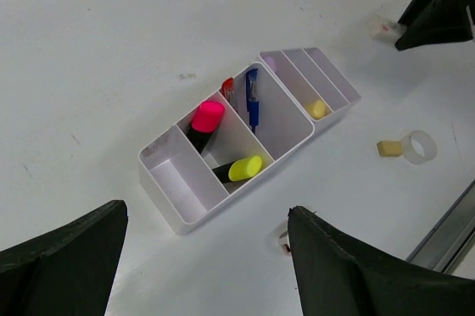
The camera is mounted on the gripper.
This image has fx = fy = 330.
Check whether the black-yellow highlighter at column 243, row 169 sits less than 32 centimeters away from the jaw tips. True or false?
True

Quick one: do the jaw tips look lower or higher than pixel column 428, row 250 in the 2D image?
Higher

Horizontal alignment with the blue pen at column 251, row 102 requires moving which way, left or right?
right

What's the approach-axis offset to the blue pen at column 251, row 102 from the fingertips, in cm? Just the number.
20.6

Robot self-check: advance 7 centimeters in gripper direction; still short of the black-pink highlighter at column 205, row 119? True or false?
True

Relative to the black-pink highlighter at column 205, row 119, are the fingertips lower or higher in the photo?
Lower

